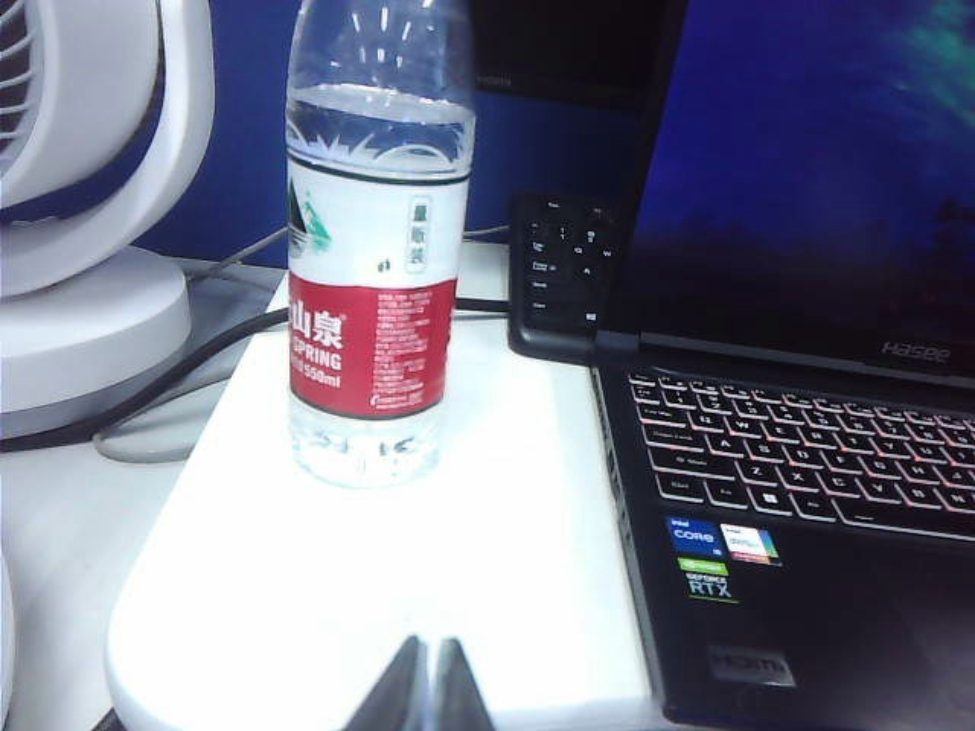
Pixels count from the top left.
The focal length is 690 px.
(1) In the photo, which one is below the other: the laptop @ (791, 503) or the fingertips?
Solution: In the photo, the fingertips are below the laptop @ (791, 503).
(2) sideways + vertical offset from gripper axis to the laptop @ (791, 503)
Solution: Aligning the claw with the laptop @ (791, 503) in the gripper's frame takes 12.8 cm right and 10.8 cm down.
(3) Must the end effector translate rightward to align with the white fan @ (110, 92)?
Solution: No.
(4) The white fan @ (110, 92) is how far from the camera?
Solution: The white fan @ (110, 92) sits 33.3 cm from the camera.
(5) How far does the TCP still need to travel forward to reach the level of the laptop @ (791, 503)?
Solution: In the pointing direction, the distance still to close between the jaws and the laptop @ (791, 503) is 16.0 cm.
